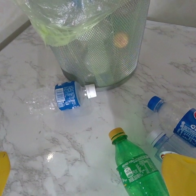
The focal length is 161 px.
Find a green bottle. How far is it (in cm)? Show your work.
Pixel: (138, 167)
Edges: (118, 172), (149, 158)
Size in pixels = √((149 - 118)² + (172 - 158)²) = 34 px
Actual size ≈ 5.4 cm
Distance = focal length × actual size / size in pixels = 161 × 5.4 / 34 = 25.6 cm
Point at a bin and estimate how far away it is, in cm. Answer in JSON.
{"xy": [117, 53], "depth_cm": 31.8}
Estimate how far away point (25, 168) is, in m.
0.332
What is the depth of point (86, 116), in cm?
37.4
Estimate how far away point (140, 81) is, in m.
0.401
